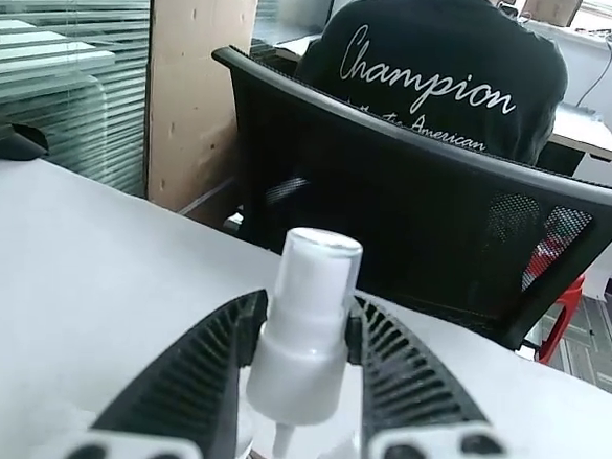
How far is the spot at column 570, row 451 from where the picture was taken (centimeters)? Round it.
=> 39 cm
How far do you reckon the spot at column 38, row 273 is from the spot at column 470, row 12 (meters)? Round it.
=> 0.68 m
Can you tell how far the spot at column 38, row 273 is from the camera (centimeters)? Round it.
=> 44 cm
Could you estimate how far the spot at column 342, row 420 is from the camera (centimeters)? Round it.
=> 37 cm
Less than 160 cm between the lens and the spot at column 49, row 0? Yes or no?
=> Yes
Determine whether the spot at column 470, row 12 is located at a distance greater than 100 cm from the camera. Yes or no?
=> No
